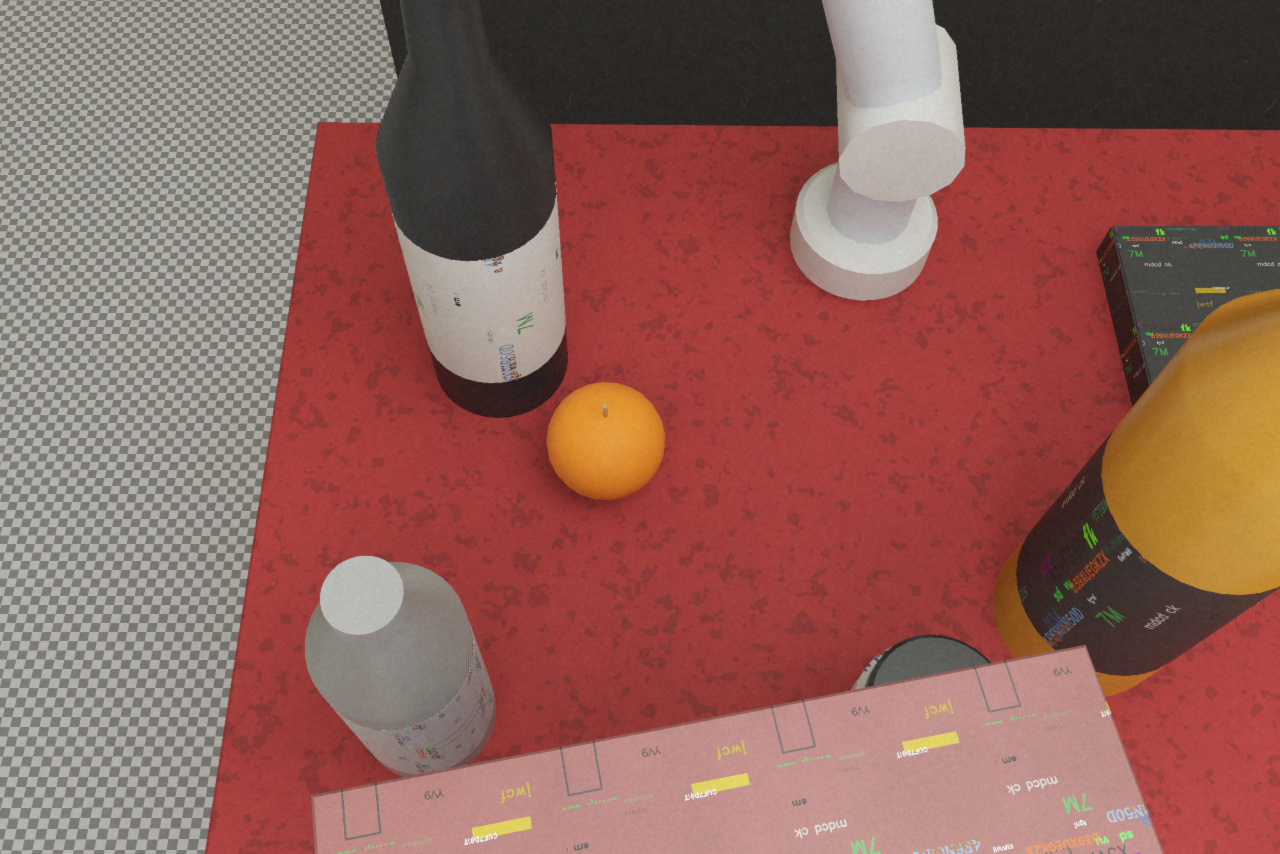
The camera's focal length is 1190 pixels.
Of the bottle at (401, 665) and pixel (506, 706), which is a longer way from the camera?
pixel (506, 706)
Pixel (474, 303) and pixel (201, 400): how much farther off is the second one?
91.5 centimeters
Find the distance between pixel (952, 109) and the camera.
58.3 centimeters
